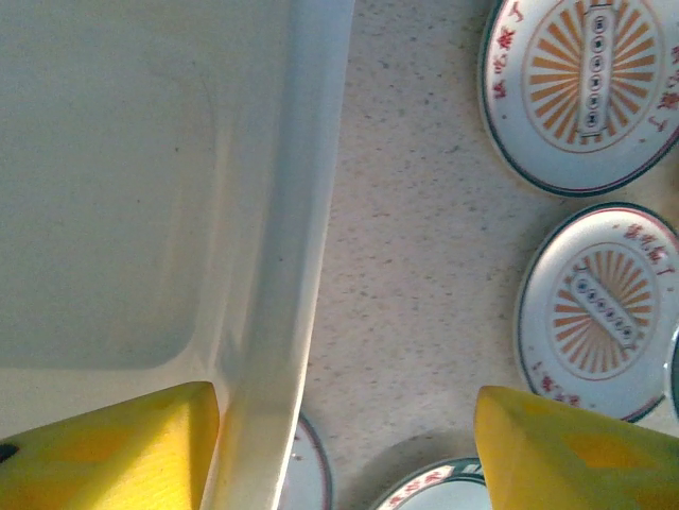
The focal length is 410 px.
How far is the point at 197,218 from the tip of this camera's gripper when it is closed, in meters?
0.168

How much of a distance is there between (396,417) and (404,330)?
0.062 metres

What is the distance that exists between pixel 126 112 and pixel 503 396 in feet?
0.756

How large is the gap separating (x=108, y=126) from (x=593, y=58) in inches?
12.69

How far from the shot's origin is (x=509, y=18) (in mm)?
269

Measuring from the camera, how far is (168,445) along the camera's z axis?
2.72 inches

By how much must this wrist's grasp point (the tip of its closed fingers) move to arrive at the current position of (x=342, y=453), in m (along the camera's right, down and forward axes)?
(0.001, 0.101, 0.188)

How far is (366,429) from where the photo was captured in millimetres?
285

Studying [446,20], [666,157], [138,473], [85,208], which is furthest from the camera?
[666,157]

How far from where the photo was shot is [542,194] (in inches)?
12.26

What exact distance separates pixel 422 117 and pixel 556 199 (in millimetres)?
126

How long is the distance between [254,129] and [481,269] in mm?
186

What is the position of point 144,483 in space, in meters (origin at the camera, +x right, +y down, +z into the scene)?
(-0.030, 0.035, 0.062)

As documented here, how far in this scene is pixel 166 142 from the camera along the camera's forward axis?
227mm

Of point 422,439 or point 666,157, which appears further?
point 666,157

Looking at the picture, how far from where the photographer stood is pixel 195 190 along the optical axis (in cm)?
23.0

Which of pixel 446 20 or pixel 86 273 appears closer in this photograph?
pixel 86 273

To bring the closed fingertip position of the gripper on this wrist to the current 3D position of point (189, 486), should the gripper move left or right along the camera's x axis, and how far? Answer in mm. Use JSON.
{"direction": "left", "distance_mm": 30}

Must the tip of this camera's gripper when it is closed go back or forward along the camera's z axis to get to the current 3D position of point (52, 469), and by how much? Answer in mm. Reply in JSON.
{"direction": "back", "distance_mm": 35}

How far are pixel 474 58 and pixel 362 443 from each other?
0.279 m

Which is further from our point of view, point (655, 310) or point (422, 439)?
point (655, 310)

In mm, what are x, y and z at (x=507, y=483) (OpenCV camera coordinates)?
(32, 43, 77)

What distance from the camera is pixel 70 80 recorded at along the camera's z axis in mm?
216

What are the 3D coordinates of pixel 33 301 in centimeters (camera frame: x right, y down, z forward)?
(-16.1, 2.5, 21.5)

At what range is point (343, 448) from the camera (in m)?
0.281

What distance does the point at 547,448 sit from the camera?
0.063 meters

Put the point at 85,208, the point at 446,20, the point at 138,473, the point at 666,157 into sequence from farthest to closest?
the point at 666,157
the point at 446,20
the point at 85,208
the point at 138,473
